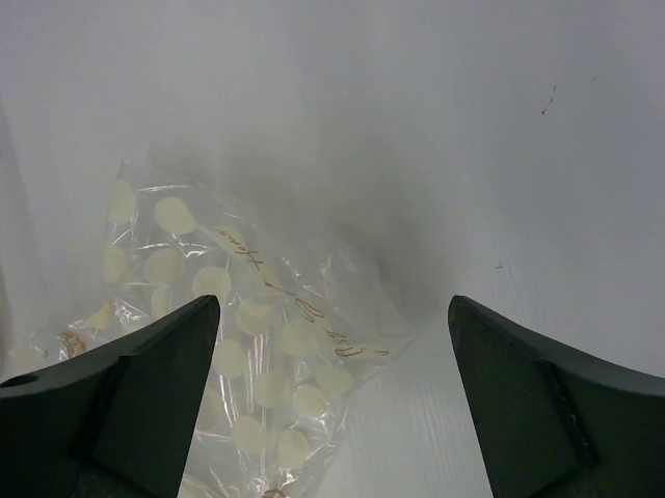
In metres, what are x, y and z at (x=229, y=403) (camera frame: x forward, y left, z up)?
(0.327, 0.087, -0.121)

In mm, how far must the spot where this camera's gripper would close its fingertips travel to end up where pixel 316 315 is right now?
151

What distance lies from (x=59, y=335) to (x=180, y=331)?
305mm

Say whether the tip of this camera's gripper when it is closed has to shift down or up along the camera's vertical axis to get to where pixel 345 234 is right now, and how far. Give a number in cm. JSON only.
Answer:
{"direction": "up", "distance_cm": 3.4}

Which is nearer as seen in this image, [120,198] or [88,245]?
[120,198]

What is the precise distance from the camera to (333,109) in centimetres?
32.6

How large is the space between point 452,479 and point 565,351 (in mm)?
266

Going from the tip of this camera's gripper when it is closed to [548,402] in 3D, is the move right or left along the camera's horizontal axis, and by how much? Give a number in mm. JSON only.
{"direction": "right", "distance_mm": 45}

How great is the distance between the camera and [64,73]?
1.165 ft

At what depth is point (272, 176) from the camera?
33.1 cm

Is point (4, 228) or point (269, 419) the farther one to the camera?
point (4, 228)

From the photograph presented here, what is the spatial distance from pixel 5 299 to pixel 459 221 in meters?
0.398

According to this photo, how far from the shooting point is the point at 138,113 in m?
0.346

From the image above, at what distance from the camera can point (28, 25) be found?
0.360m

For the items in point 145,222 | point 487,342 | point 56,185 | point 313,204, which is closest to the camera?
point 487,342

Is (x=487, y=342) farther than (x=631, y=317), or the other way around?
(x=631, y=317)

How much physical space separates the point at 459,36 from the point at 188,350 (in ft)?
1.020

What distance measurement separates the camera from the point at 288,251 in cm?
32.8

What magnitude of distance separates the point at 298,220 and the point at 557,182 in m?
0.200

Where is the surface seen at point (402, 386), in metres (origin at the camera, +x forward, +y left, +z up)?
(0.316, -0.051, -0.103)

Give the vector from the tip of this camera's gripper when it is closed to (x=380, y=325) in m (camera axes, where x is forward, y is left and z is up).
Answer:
(0.169, -0.036, -0.037)

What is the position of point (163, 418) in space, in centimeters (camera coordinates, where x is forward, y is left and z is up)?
(10.4, 4.5, -4.3)

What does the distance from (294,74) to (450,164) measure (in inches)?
5.73

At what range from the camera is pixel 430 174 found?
316mm

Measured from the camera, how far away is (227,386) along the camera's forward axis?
320 millimetres

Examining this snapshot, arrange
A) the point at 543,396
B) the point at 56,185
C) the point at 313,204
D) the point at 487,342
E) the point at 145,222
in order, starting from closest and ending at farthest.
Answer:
1. the point at 543,396
2. the point at 487,342
3. the point at 145,222
4. the point at 313,204
5. the point at 56,185

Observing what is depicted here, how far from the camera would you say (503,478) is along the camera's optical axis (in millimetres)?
107
